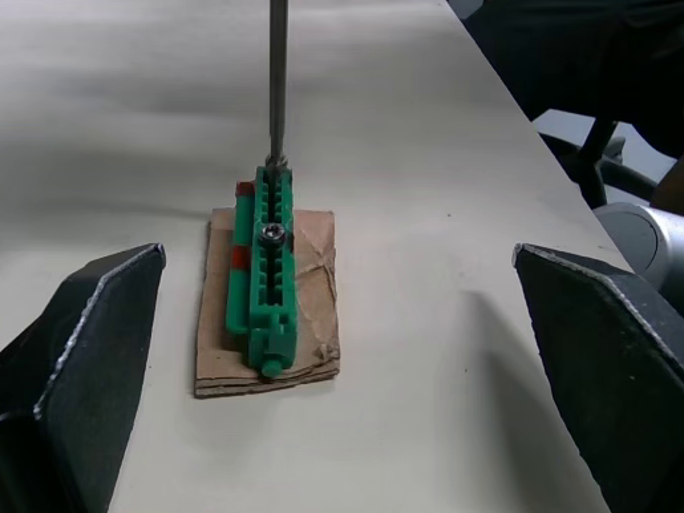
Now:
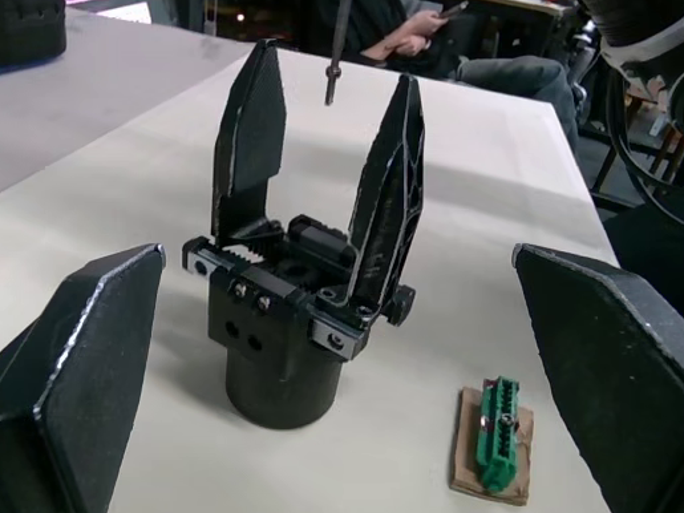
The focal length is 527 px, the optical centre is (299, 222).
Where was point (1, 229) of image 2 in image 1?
out of view
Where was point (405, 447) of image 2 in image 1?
hidden
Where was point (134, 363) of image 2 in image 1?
on the gripper
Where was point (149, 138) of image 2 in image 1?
out of view
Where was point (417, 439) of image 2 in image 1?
hidden
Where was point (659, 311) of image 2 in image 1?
on the gripper
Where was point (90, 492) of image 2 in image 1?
on the gripper
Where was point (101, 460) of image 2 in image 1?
on the gripper
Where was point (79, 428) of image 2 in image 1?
on the gripper
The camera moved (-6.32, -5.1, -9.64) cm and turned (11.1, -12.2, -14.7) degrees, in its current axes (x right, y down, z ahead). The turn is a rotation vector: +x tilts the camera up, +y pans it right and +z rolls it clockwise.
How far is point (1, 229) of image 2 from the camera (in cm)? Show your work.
Same point in image 1: out of view, so can't triangulate
Estimated depth ≈ 30.6 cm
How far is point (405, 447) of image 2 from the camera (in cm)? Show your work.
Same point in image 1: hidden, so can't triangulate
Estimated depth ≈ 20.8 cm
